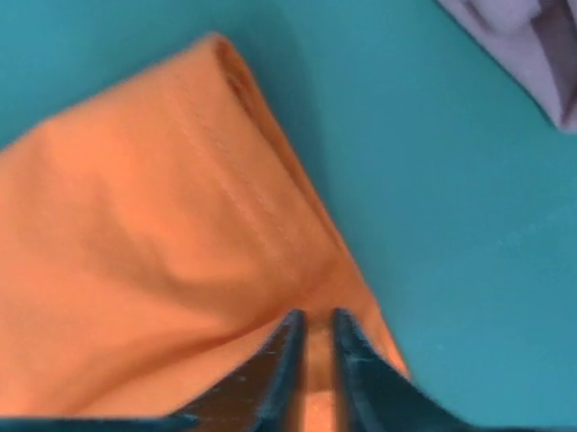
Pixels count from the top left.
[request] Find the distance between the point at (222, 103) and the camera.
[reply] 15.3 cm.
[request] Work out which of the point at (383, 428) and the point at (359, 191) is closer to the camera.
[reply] The point at (383, 428).
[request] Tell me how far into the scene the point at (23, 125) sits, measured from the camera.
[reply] 17.6 cm.
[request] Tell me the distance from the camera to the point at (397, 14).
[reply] 15.3 cm.
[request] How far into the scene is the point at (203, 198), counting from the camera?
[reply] 15.9 cm.
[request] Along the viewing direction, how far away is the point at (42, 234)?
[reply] 17.2 cm.
